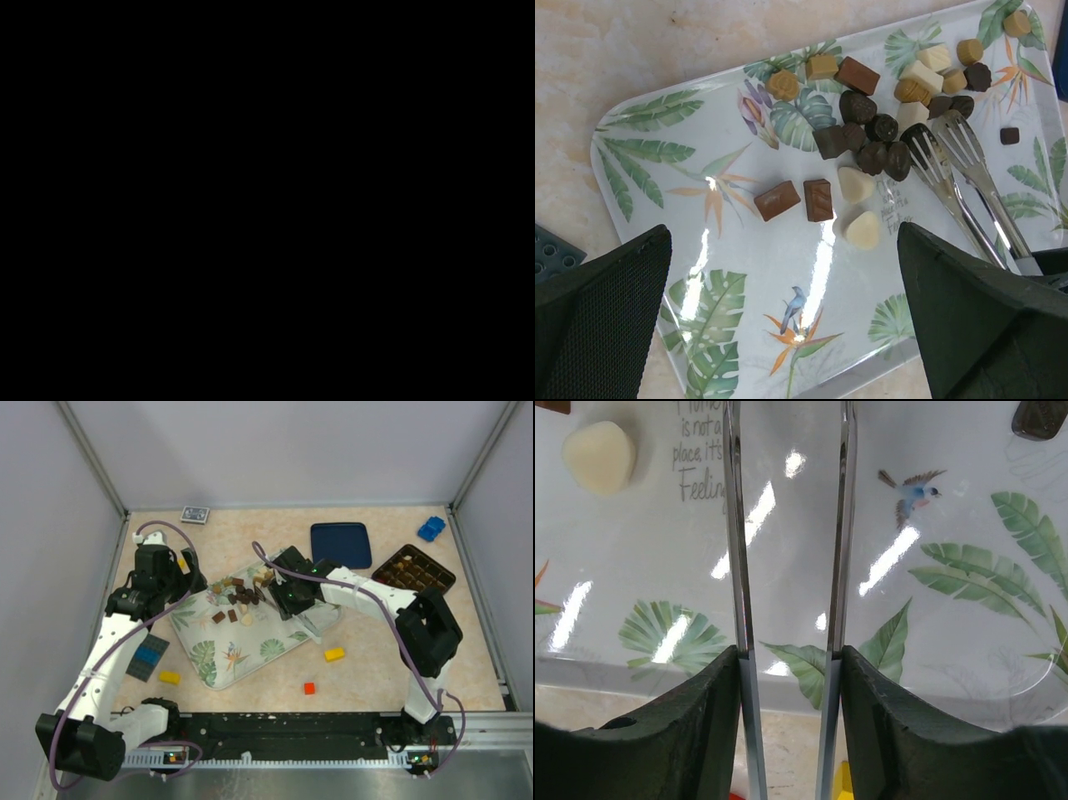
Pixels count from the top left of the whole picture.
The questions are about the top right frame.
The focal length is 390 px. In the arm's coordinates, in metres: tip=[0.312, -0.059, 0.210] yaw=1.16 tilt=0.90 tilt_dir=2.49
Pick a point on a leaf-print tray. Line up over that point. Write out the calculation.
Leaf-print tray: at (666, 146)
Where the gripper would land: (719, 204)
Error right in the image ≈ -0.042 m
Error up in the image ≈ 0.047 m
Image right, in the arm's axes = (cos(yaw), sin(yaw)) = (cos(1.16), sin(1.16)) = (0.399, 0.917)
Image up, in the arm's axes = (-sin(yaw), cos(yaw)) = (-0.917, 0.399)
Move = error right × image right + error up × image up = -0.042 × (0.399, 0.917) + 0.047 × (-0.917, 0.399) = (-0.060, -0.020) m
Target = tip + move = (0.312, -0.059) + (-0.060, -0.020) = (0.252, -0.079) m
Length of the move = √((-0.060)² + (-0.020)²) = 0.063 m
Lined up before the move (within 0.02 m)? 0.063 ≥ 0.02, so no
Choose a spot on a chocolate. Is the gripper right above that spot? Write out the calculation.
Chocolate: at (884, 128)
Where the gripper would land: (719, 204)
Error right in the image ≈ 0.142 m
Error up in the image ≈ 0.066 m
Image right, in the arm's axes = (cos(yaw), sin(yaw)) = (cos(1.16), sin(1.16)) = (0.399, 0.917)
Image up, in the arm's axes = (-sin(yaw), cos(yaw)) = (-0.917, 0.399)
Move = error right × image right + error up × image up = 0.142 × (0.399, 0.917) + 0.066 × (-0.917, 0.399) = (-0.004, 0.157) m
Target = tip + move = (0.312, -0.059) + (-0.004, 0.157) = (0.308, 0.098) m
Length of the move = √((-0.004)² + 0.157²) = 0.157 m
Lined up (within 0.02 m)? 0.157 ≥ 0.02, so no
